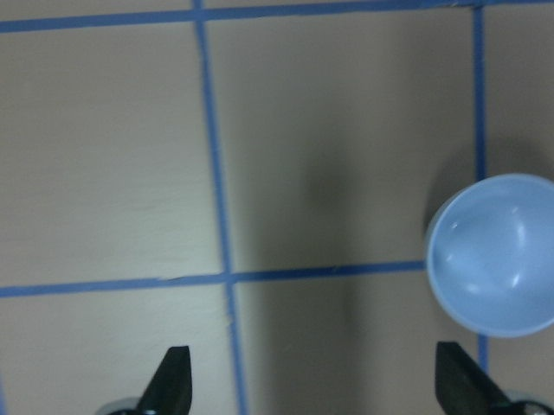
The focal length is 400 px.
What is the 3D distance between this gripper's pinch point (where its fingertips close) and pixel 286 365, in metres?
0.249

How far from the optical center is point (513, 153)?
14.61 inches

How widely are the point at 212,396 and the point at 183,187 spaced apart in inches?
8.16

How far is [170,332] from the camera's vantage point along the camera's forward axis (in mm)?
385

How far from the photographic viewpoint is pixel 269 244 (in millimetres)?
376

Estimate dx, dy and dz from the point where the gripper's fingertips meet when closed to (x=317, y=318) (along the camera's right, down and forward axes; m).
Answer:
(0.024, 0.048, 0.225)

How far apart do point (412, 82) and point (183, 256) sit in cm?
26.2

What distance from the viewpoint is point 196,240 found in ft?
1.228

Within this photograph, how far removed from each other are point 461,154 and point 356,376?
235 millimetres

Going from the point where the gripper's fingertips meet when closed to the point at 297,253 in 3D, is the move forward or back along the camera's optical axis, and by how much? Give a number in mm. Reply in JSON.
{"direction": "forward", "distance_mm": 217}

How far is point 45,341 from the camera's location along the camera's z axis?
38.4 centimetres

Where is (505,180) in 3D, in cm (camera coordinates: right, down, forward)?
(18.8, -2.4, 33.4)

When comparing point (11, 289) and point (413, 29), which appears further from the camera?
point (11, 289)

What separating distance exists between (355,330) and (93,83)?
0.332 m

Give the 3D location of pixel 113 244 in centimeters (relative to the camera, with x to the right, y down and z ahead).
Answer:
(-15.4, 3.3, 37.4)

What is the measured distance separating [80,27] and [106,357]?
0.305m

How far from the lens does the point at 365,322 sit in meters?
0.387

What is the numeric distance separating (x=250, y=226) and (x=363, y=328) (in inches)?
5.82

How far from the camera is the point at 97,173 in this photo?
36.5 centimetres

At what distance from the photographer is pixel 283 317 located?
38.5cm

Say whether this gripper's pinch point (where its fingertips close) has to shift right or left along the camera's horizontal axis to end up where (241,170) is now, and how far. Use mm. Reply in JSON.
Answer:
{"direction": "left", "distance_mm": 47}

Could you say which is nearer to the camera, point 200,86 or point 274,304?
point 200,86

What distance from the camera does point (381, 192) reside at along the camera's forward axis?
372mm

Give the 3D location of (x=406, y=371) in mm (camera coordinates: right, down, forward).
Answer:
(125, 160, 394)

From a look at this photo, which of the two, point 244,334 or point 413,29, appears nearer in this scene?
point 413,29
